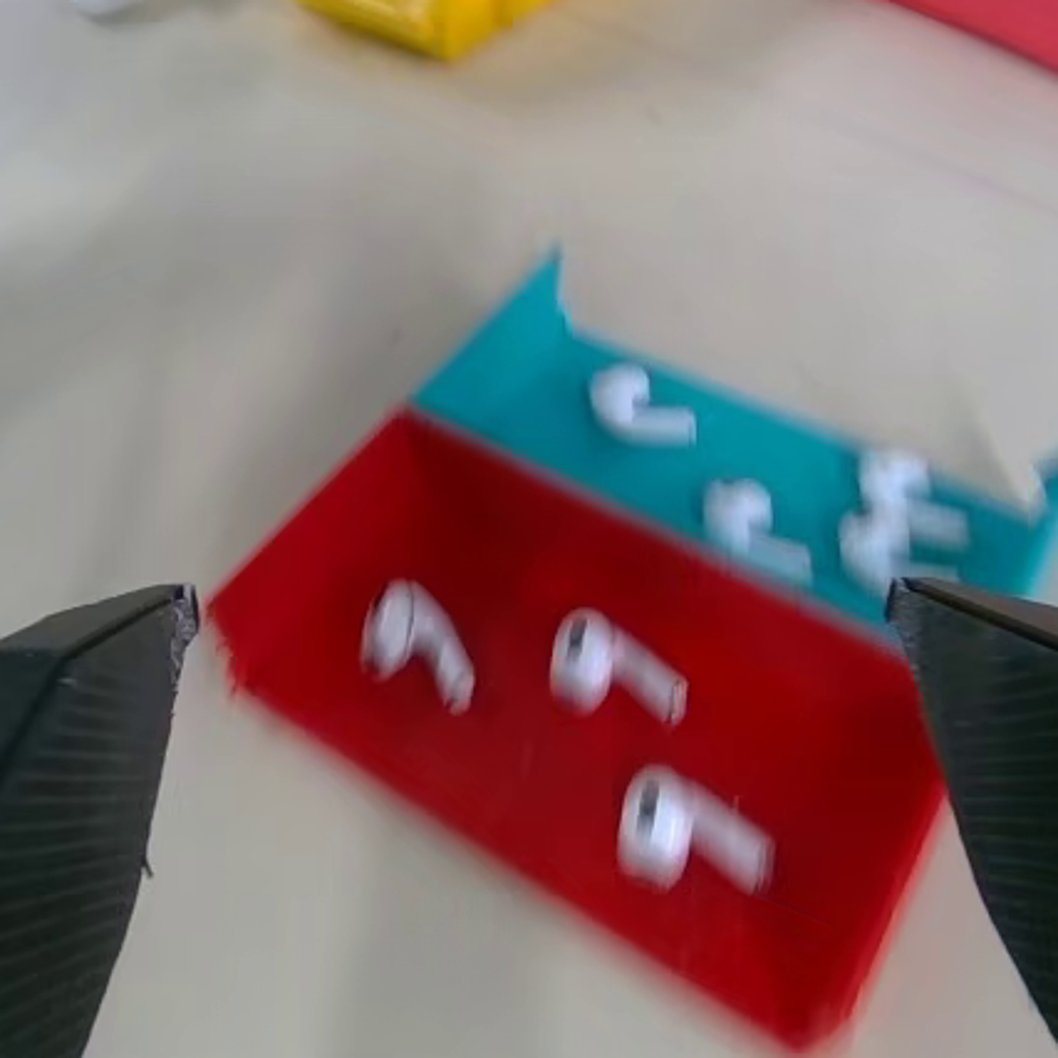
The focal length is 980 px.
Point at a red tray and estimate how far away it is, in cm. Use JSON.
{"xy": [548, 786], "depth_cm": 21.4}
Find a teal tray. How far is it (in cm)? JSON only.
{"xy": [516, 387], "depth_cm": 28.9}
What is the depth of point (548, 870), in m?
0.204
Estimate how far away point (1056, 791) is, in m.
0.074
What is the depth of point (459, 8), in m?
0.399
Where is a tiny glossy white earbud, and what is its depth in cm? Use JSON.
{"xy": [670, 816], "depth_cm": 20.1}
